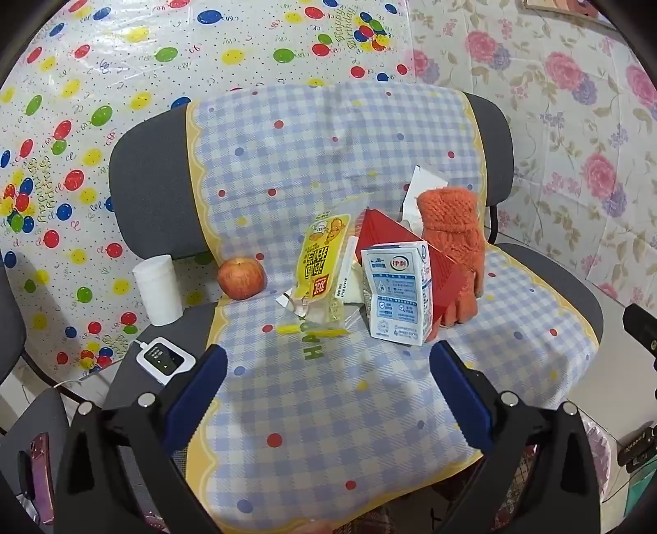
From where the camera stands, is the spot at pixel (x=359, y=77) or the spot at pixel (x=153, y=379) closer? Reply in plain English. The spot at pixel (x=153, y=379) is in front.
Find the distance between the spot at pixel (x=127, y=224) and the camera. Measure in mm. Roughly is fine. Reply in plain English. 345 millimeters, roughly.
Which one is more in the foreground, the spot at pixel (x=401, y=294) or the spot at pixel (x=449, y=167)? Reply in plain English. It looks like the spot at pixel (x=401, y=294) is nearer.
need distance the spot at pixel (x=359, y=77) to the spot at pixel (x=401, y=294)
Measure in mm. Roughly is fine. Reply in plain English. That's roughly 641 millimeters.
